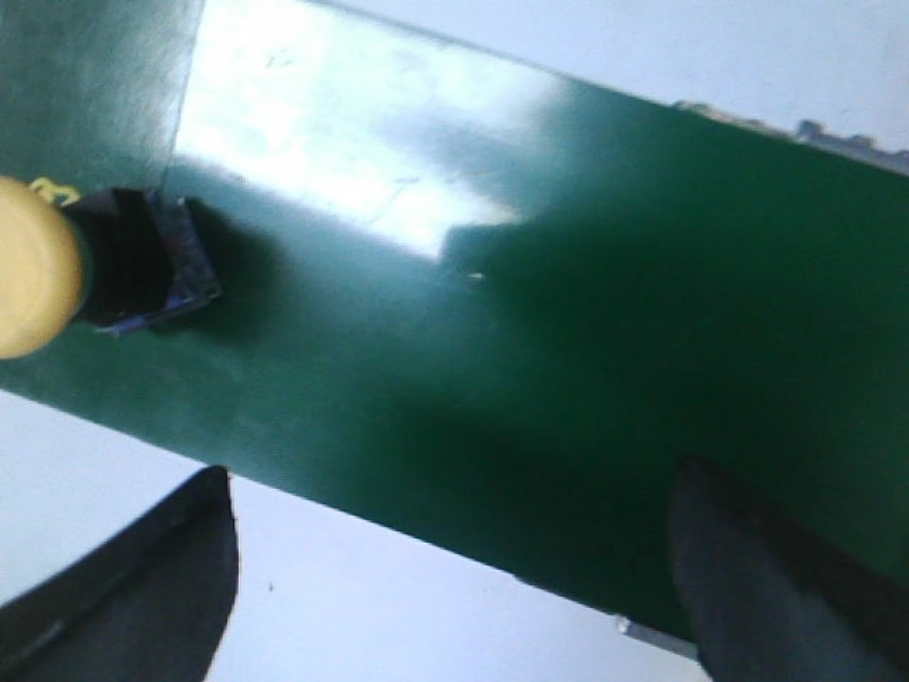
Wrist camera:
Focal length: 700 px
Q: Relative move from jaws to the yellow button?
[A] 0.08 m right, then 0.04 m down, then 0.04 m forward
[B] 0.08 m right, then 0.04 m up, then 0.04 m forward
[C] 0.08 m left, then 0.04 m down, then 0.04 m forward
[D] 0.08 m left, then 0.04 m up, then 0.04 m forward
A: D
